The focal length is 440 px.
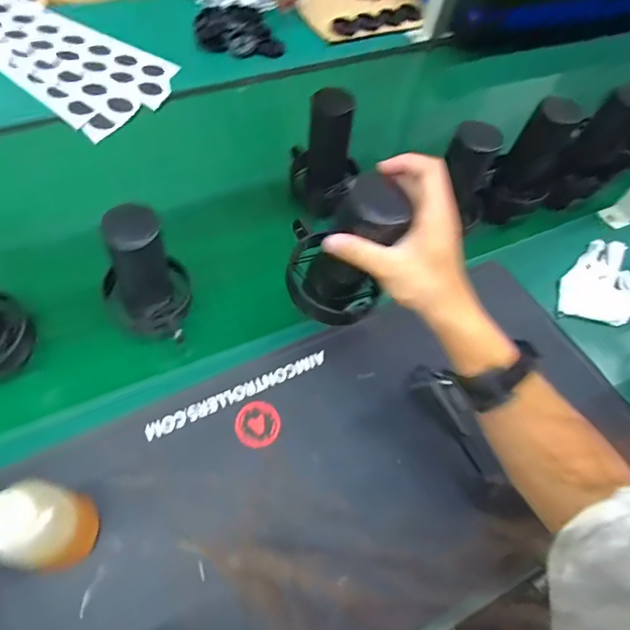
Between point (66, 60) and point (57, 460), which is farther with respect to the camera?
point (66, 60)

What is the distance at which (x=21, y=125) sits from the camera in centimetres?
68.3

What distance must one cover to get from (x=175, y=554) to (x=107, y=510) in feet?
0.258

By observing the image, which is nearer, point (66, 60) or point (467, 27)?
point (66, 60)

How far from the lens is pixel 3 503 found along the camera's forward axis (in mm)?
287

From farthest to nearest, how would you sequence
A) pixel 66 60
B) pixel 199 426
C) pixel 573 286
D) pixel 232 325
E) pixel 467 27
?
pixel 467 27
pixel 66 60
pixel 573 286
pixel 232 325
pixel 199 426

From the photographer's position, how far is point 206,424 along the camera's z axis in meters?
0.459

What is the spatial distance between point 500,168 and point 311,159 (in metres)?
0.287

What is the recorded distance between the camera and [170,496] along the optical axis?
1.389ft

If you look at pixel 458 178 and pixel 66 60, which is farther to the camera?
pixel 66 60

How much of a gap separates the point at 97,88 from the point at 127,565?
740 millimetres

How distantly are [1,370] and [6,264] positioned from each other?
335 millimetres

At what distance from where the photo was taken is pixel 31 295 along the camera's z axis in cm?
73.0

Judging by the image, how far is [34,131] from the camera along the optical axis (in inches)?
27.03

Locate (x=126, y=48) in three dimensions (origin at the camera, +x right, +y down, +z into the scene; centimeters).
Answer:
(-35.6, -49.5, 82.2)

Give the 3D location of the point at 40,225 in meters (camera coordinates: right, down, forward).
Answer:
(-0.466, -0.150, 0.713)

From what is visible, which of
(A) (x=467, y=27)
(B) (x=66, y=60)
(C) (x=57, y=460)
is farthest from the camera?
(A) (x=467, y=27)

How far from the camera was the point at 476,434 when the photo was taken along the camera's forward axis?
15.56 inches

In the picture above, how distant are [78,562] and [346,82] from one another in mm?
977

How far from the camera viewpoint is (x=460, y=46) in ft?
4.458

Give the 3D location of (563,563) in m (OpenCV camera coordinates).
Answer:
(0.192, 0.194, 0.343)

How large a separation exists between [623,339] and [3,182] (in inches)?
37.72

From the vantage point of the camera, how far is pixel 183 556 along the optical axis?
405mm
